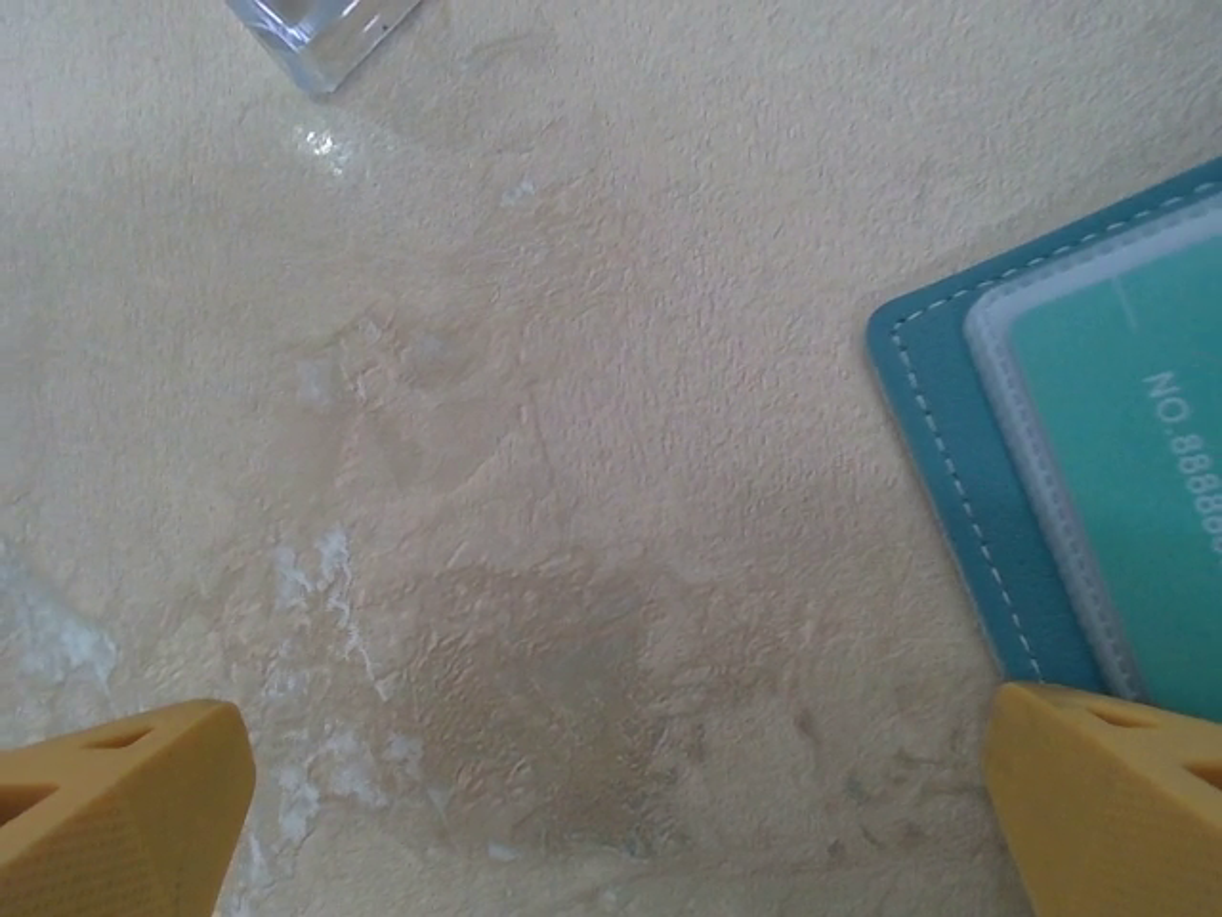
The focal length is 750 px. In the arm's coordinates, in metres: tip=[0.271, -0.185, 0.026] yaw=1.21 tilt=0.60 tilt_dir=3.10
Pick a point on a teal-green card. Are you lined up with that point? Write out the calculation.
Teal-green card: at (1096, 352)
Spot straight below the gripper: (626, 704)
Gap right in the image ≈ 0.058 m
Gap up in the image ≈ 0.045 m
Image right, in the arm's axes = (cos(yaw), sin(yaw)) = (cos(1.21), sin(1.21)) = (0.353, 0.936)
Image up, in the arm's axes = (-sin(yaw), cos(yaw)) = (-0.936, 0.353)
Move = gap right × image right + gap up × image up = 0.058 × (0.353, 0.936) + 0.045 × (-0.936, 0.353) = (-0.022, 0.070) m
New position = tip + move = (0.271, -0.185) + (-0.022, 0.070) = (0.249, -0.115) m
Distance to move = √((-0.022)² + 0.070²) = 0.073 m
Lined up (within 0.02 m)? 0.073 ≥ 0.02, so no
